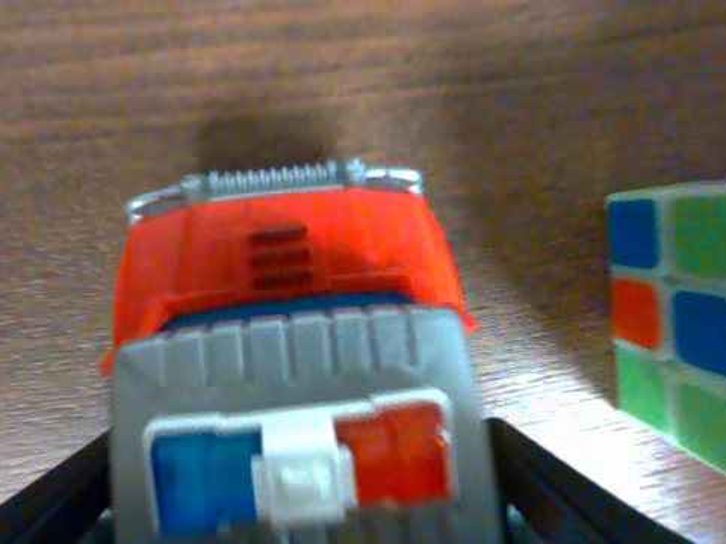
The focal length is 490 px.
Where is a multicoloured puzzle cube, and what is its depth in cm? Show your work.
Location: (701, 234)
Edges: (701, 183), (701, 458)
Span in the image = 458 - 183 = 275 px
Physical span ≈ 5.5 cm
Distance = focal length · physical span / span in the image = 490 · 5.5 / 275 = 9.8 cm
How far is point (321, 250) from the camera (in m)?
0.077
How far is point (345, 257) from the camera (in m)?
0.077
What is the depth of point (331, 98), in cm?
11.6
